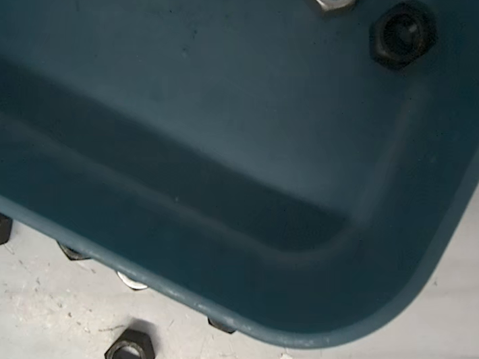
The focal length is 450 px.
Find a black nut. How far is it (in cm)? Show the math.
Position in the image: (402, 35)
Edge pixels: (375, 58), (430, 12)
Size in pixels = √((430 - 375)² + (58 - 12)²) = 72 px
Actual size ≈ 3.0 cm
Distance from the camera = focal length · actual size / size in pixels = 450 · 3.0 / 72 = 18.8 cm
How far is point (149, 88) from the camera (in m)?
0.22
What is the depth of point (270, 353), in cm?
22.6
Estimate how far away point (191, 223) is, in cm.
21.8
